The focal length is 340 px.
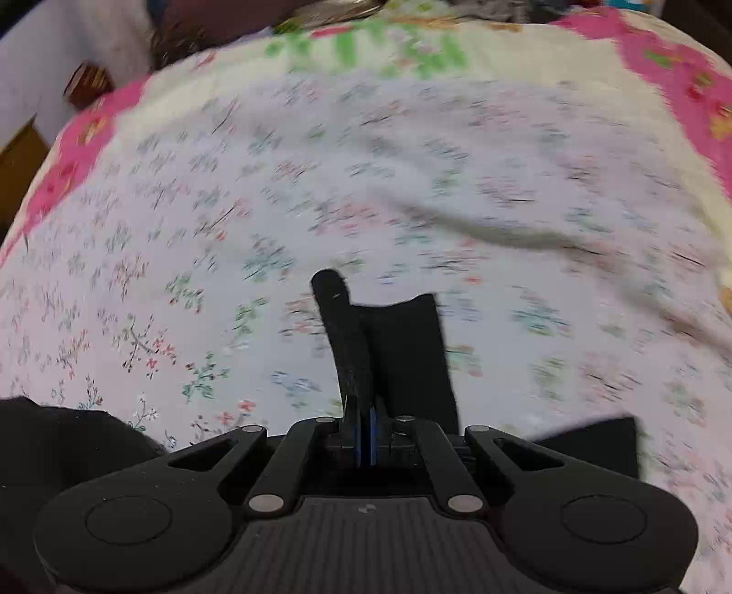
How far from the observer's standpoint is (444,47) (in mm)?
410

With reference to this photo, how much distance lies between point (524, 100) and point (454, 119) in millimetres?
110

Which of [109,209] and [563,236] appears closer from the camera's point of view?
[563,236]

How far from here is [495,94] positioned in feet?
1.024

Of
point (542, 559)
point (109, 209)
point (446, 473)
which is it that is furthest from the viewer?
point (109, 209)

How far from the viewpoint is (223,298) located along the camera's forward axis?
262 millimetres

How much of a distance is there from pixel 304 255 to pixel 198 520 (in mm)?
244

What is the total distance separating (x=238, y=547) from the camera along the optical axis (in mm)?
41

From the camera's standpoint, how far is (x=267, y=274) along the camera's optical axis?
10.51 inches

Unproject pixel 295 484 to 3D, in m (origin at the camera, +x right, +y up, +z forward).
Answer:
(-0.015, -0.033, 0.060)

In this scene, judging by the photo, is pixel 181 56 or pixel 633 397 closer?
pixel 633 397

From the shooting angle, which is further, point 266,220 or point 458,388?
point 266,220

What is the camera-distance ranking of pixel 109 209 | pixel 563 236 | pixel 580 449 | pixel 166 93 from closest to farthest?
1. pixel 580 449
2. pixel 563 236
3. pixel 109 209
4. pixel 166 93

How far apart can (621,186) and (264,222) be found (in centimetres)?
36.5

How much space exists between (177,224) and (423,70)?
40.3cm

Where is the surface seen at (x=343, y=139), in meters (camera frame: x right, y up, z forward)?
(-0.028, 0.191, 0.321)

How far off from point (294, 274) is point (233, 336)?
0.070 m

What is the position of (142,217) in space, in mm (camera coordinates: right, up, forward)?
(-269, 120, 320)

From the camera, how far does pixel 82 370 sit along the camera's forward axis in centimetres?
24.0

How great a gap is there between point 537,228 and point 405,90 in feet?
0.694

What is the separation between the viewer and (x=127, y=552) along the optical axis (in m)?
0.033

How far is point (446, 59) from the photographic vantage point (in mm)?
405

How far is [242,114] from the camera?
35.3cm
